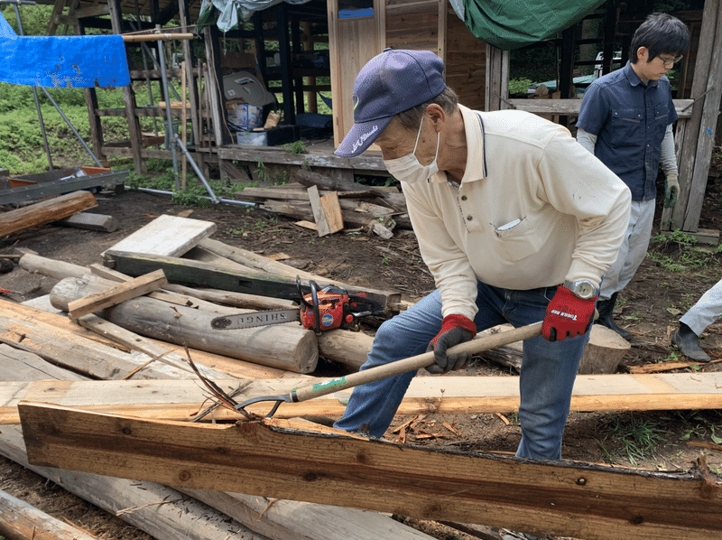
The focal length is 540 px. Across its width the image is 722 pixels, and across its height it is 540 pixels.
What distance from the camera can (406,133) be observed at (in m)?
1.91

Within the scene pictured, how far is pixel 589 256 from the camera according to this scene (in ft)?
6.51

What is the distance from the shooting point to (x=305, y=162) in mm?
9383

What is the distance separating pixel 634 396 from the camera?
9.81ft

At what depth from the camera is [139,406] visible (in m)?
2.79

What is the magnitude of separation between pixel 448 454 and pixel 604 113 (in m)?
3.22

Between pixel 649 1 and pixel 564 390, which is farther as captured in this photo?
pixel 649 1

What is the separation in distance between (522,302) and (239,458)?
128 centimetres

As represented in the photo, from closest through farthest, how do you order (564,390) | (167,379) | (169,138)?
(564,390) → (167,379) → (169,138)

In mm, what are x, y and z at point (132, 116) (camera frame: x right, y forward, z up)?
(-4754, 11188, 3197)

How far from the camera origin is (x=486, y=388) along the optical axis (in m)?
3.04

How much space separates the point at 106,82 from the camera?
780 cm

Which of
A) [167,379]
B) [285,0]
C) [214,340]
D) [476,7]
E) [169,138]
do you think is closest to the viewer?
[167,379]

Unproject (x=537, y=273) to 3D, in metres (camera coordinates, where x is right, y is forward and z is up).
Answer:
(0.70, 2.14, -0.01)

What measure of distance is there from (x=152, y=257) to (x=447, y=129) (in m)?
3.97

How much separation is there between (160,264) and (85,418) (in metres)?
3.31

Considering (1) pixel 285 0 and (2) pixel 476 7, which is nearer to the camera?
(2) pixel 476 7

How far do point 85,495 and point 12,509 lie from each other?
311 millimetres

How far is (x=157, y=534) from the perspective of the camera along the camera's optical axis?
7.77 ft

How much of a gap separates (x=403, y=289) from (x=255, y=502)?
3.65m

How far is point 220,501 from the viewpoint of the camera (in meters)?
2.35

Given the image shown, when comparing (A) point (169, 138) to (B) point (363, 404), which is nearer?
(B) point (363, 404)

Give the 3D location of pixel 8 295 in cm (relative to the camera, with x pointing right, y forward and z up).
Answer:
(-383, 586, -28)
